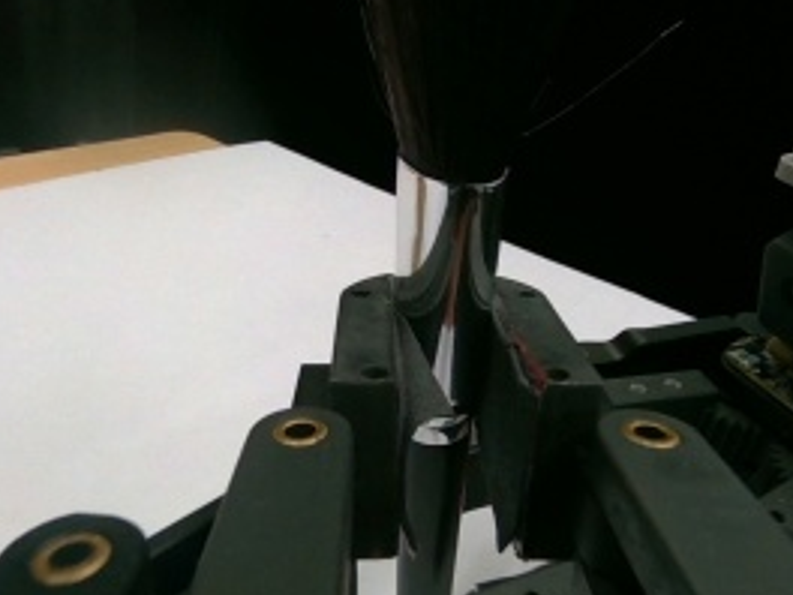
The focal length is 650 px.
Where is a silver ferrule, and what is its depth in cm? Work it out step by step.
Location: (449, 214)
Opposite edges: (397, 283), (490, 288)
Size in the image = sqrt((490 - 397)^2 + (288 - 283)^2) = 93 px
Real size ≈ 1.3 cm
Distance = focal length * real size / size in the image = 650 * 1.3 / 93 = 9.1 cm
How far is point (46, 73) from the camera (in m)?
2.06
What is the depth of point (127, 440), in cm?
26.8
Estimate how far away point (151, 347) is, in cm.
32.4
